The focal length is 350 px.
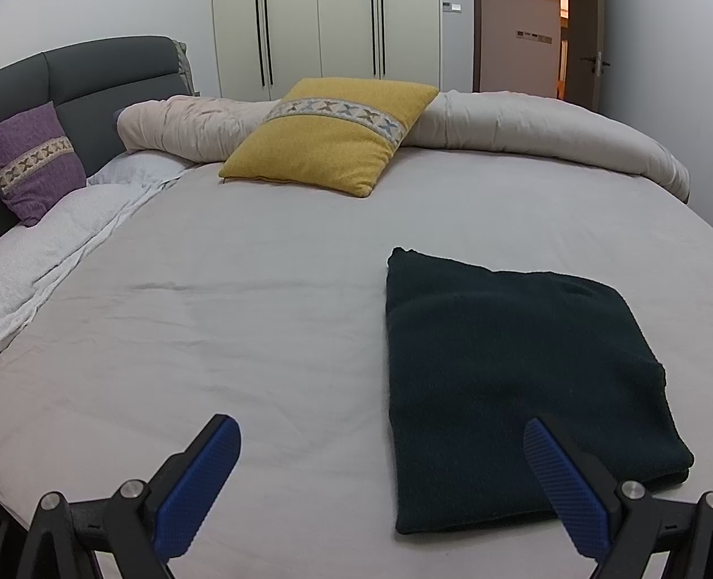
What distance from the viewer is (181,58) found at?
4.231ft

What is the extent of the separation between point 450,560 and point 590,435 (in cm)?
12.3

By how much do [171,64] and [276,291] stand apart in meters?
1.605

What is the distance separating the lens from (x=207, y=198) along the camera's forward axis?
2.233 ft

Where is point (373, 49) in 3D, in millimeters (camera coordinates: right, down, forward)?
(73, -1392, 1653)

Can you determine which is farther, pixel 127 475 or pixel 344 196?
pixel 344 196

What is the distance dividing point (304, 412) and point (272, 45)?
215.4 cm

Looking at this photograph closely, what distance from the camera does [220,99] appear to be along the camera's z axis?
37.69 inches

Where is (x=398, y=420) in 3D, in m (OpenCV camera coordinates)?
(0.028, 0.089, 0.225)

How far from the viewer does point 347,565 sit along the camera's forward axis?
0.163 metres

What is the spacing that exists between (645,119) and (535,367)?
1.929 meters

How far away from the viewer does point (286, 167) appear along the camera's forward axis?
0.663 metres

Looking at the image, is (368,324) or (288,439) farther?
(368,324)

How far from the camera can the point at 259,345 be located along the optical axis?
1.078ft

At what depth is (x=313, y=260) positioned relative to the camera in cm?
43.9

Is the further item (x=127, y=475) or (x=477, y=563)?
(x=127, y=475)

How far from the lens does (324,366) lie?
0.981 feet

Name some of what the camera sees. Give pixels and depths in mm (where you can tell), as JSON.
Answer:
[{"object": "rolled duvet", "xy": [549, 129], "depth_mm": 702}, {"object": "dark green garment", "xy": [516, 376], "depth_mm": 225}, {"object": "white pillow", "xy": [37, 264]}, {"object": "grey headboard", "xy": [71, 72]}, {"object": "purple cushion", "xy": [29, 162]}, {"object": "yellow cushion", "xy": [330, 134], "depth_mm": 637}]
